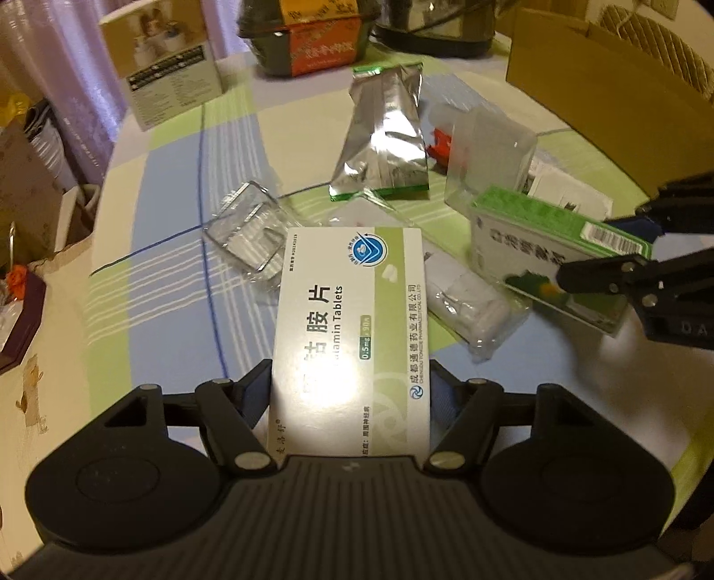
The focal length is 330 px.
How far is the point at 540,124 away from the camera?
334mm

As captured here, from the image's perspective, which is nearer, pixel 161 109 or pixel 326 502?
pixel 326 502

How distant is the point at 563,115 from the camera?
336mm

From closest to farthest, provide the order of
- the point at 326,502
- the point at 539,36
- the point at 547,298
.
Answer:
the point at 326,502 → the point at 547,298 → the point at 539,36

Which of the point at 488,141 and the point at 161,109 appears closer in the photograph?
the point at 488,141

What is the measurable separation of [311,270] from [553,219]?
5.27 inches

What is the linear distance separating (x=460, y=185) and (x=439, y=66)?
1.056 feet

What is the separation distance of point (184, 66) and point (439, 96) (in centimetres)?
34.0

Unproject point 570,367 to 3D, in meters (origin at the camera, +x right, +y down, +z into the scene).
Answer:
(0.146, 0.055, 0.181)

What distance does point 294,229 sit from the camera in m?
0.166

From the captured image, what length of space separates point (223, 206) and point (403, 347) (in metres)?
0.181

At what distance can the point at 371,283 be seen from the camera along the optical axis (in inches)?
6.02

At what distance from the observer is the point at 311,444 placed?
0.412 feet

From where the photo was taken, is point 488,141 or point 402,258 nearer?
point 402,258

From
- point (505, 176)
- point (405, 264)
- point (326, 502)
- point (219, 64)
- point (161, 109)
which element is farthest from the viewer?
point (219, 64)

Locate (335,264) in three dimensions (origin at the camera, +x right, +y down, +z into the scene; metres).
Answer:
(-0.007, -0.009, 0.158)

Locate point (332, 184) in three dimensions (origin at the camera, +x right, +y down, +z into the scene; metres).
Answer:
(-0.016, -0.085, 0.273)

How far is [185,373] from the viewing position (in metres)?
0.196

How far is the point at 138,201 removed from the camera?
0.290 metres

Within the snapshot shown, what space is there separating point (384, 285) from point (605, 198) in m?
0.217

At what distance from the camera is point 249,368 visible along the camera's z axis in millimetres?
197

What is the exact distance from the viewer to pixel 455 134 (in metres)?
0.214

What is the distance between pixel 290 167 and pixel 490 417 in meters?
0.282
